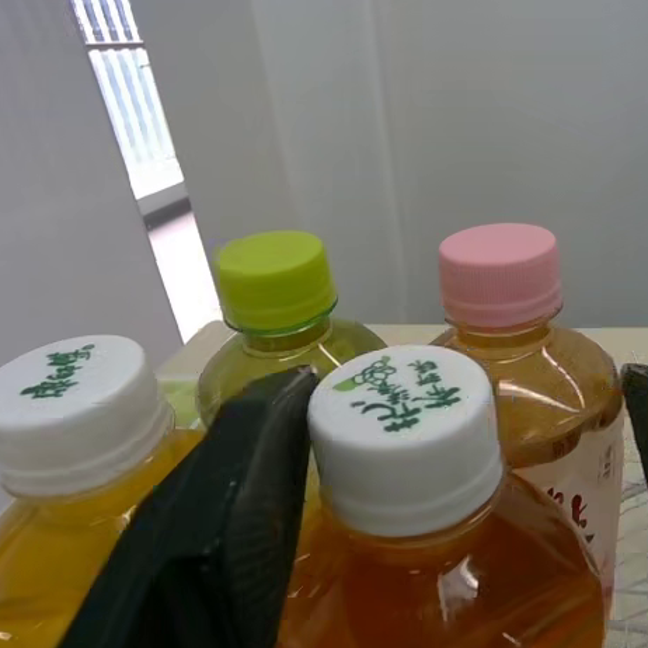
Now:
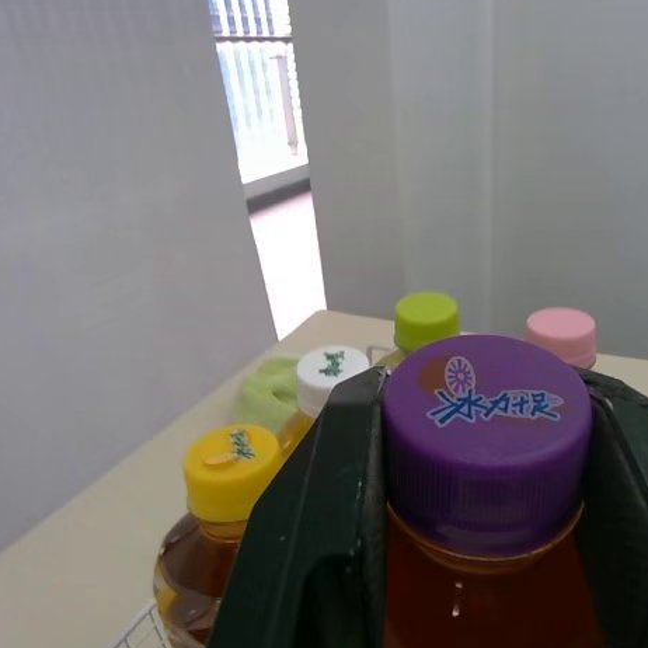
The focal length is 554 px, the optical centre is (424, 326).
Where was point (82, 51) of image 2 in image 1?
out of view
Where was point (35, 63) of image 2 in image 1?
out of view
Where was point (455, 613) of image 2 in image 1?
moved
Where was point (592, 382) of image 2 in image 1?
on the gripper
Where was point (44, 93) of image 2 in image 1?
out of view
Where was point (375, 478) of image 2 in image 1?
on the gripper
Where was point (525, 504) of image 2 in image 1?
on the gripper
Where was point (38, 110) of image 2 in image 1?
out of view
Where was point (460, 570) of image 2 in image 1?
on the gripper
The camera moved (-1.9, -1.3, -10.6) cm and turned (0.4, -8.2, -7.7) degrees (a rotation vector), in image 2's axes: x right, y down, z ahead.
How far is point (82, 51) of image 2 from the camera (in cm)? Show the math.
Match in image 1: out of view, so can't triangulate
Depth by eye ≈ 68.0 cm
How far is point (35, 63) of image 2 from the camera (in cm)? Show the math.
Match in image 1: out of view, so can't triangulate
Depth by eye ≈ 63.4 cm
